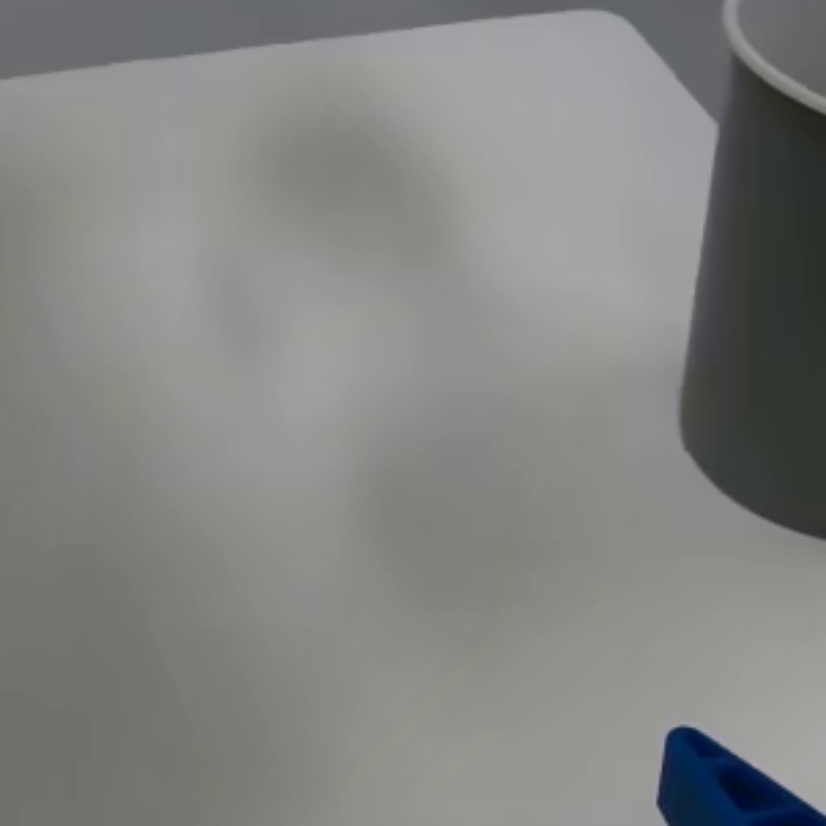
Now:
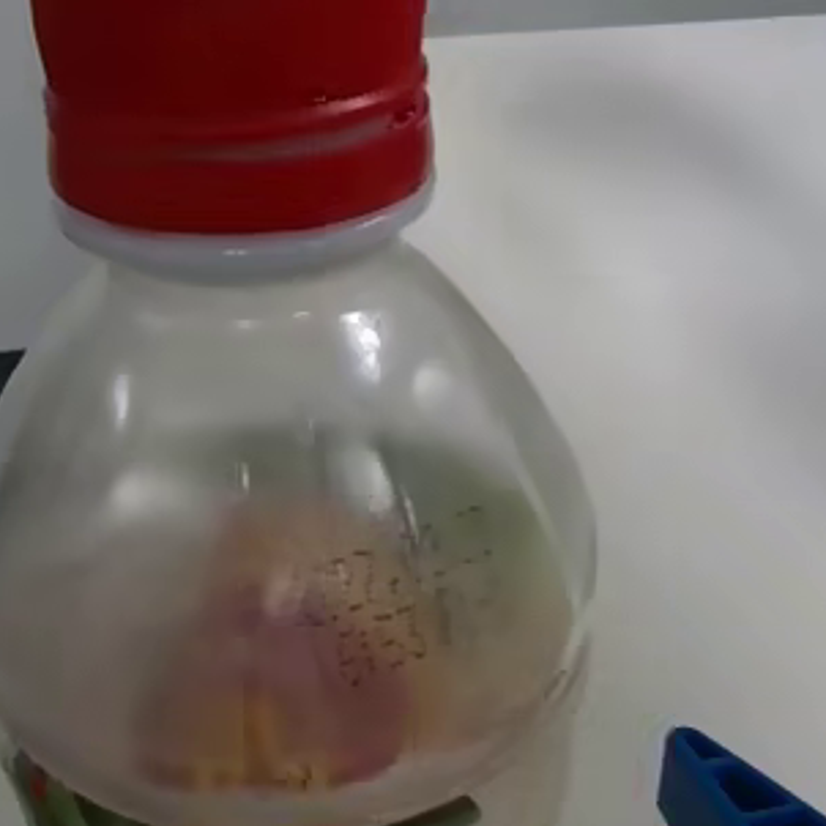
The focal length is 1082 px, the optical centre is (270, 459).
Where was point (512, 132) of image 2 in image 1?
[250, 196]
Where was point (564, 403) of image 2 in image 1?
[228, 523]
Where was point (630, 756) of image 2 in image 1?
[206, 825]
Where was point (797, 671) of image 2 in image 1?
[323, 753]
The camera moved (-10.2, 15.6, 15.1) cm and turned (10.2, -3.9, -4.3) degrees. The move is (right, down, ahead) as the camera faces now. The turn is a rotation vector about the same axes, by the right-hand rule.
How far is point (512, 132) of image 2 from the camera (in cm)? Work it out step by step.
In image 1: (250, 196)
Lens distortion: small
With the camera's turn undone = (250, 196) rotated by (-10.2, 3.9, 4.3) degrees = (336, 395)
Disparity in y = 395 − 132 = 263 px
Pixels from centre = 395 − 459 = -64 px
Depth = (focal length × move down − pixels from centre × move ahead) / disparity = (1082 × 15.6 − (-64) × 15.1) / 263 = (16879.2 − (-966.4)) / 263 = 17845.6 / 263 = 67.9 cm
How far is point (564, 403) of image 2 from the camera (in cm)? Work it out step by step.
In image 1: (228, 523)
Lens distortion: small
With the camera's turn undone = (228, 523) rotated by (-10.2, 3.9, 4.3) degrees = (289, 720)
Disparity in y = 720 − 403 = 317 px
Pixels from centre = 720 − 459 = 261 px
Depth = (focal length × move down − pixels from centre × move ahead) / disparity = (1082 × 15.6 − 261 × 15.1) / 317 = (16879.2 − 3941.1) / 317 = 12938.1 / 317 = 40.8 cm
